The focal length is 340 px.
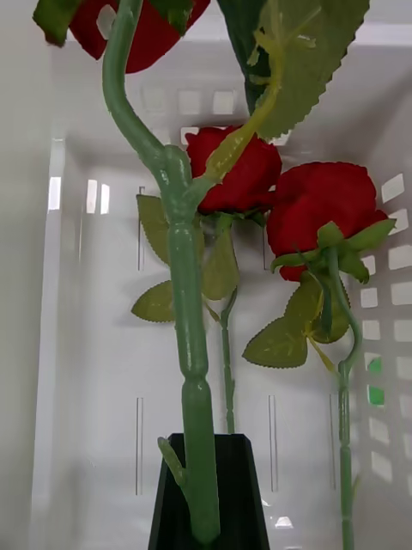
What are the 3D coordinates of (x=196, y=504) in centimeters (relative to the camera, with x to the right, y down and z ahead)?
(-0.1, 5.4, 7.9)

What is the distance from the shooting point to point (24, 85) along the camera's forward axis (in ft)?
1.033

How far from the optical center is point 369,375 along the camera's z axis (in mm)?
263

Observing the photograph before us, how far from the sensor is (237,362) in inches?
10.80

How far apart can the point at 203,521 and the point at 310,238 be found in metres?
0.179

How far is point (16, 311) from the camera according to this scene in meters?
0.286

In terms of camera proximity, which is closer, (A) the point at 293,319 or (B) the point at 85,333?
(A) the point at 293,319

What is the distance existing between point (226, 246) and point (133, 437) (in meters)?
0.167

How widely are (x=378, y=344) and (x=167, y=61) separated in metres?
0.249

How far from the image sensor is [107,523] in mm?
256

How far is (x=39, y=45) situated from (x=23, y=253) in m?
0.203

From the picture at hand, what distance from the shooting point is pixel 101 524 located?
25.6 centimetres

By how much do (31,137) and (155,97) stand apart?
0.472 feet

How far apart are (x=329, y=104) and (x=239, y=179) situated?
0.084 metres

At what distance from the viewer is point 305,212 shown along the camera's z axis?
0.215 metres

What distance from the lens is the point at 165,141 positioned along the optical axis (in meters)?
0.281

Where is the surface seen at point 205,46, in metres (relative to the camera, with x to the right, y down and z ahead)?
(0.002, -0.137, 0.199)

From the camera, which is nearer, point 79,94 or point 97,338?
point 79,94

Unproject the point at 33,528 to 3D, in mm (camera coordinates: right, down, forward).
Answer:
(-114, 172, 227)

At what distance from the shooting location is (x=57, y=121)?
259 mm

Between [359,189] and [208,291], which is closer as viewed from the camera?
[359,189]
